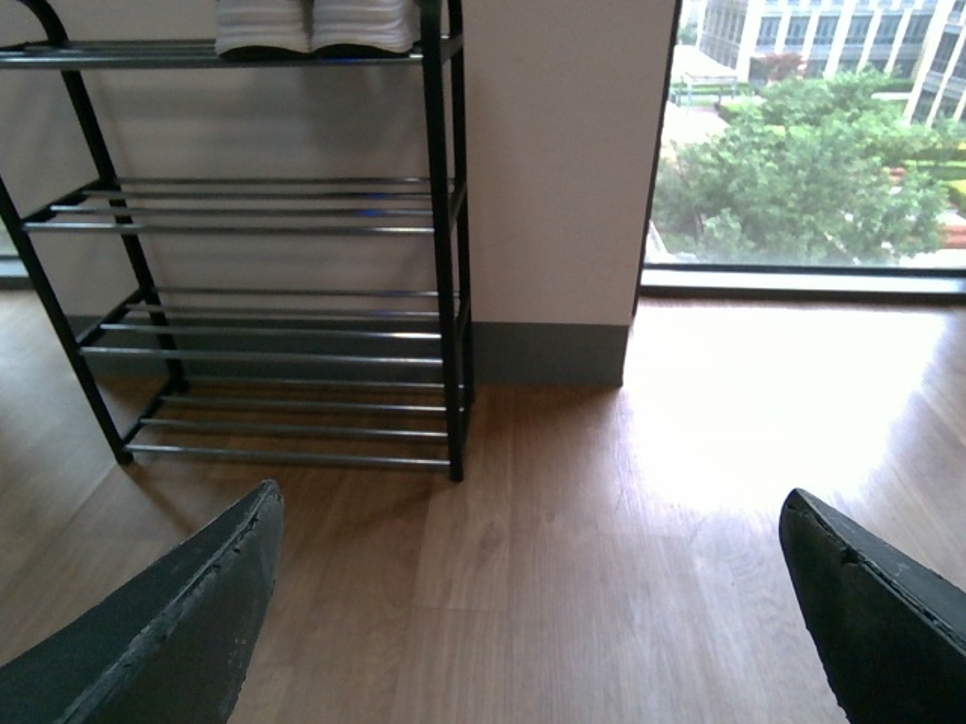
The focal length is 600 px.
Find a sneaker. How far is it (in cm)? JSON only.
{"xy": [257, 29], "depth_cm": 52.6}
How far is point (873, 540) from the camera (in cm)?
8.3
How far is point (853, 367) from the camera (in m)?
1.025
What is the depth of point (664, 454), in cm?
85.3
